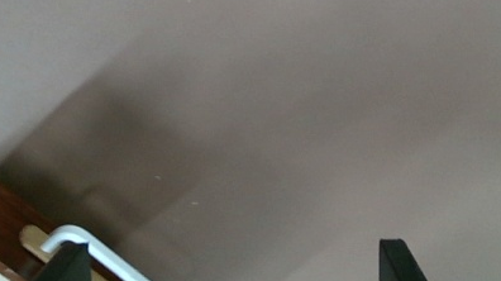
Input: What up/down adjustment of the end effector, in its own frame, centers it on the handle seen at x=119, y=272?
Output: Move the gripper 14.9 cm down.
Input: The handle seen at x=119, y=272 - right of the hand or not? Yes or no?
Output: no
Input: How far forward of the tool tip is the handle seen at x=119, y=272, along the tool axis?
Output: Estimated 25.4 cm.
